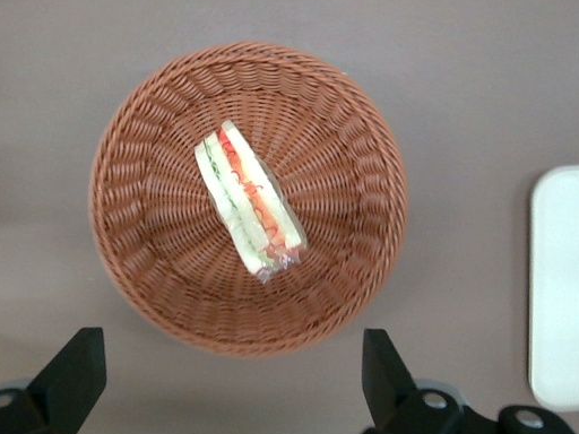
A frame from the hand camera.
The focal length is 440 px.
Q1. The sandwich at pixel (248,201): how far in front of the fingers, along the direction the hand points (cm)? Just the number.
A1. 19.7

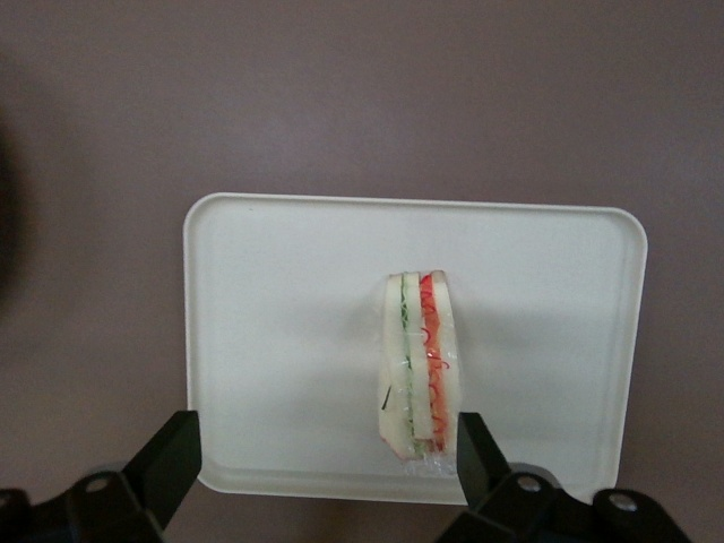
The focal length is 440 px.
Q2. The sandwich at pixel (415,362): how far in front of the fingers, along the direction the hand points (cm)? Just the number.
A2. 14.6

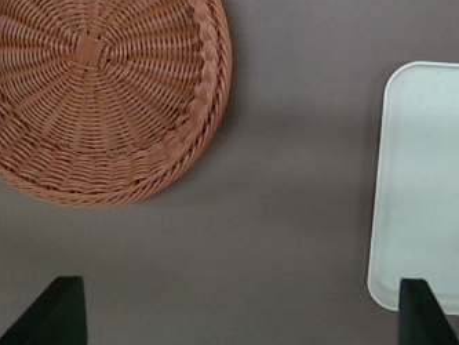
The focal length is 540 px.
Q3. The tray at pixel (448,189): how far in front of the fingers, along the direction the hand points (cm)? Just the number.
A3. 36.9

